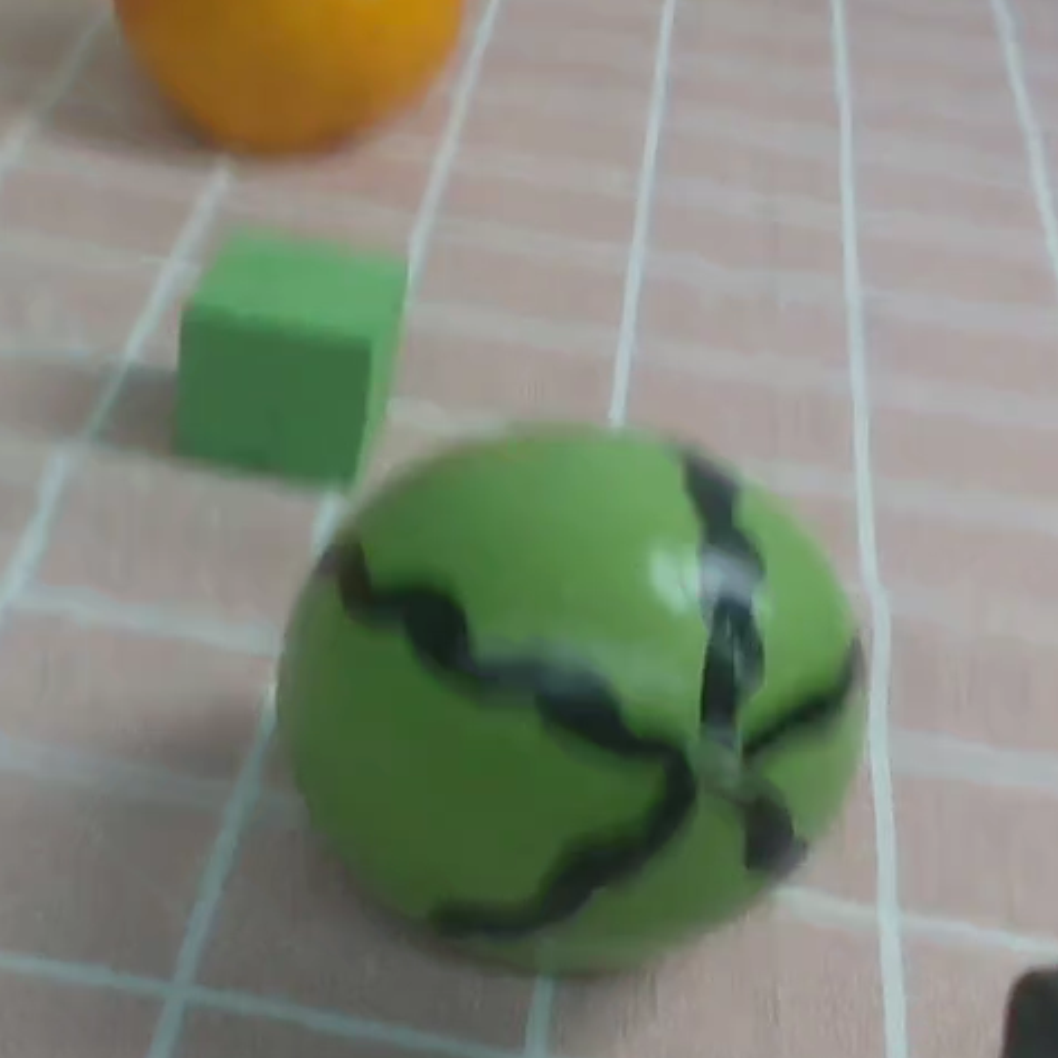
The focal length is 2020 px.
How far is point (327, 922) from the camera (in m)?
0.283
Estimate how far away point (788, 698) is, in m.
0.240
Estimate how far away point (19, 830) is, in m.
0.292
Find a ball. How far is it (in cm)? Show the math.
Location: (567, 683)
Edge pixels: (347, 863), (795, 520)
Apparent size = sqrt((795 - 347)**2 + (863 - 520)**2) = 564 px
Real size ~ 7.0 cm
Depth = focal length * real size / apparent size = 2020 * 7.0 / 564 = 25.1 cm
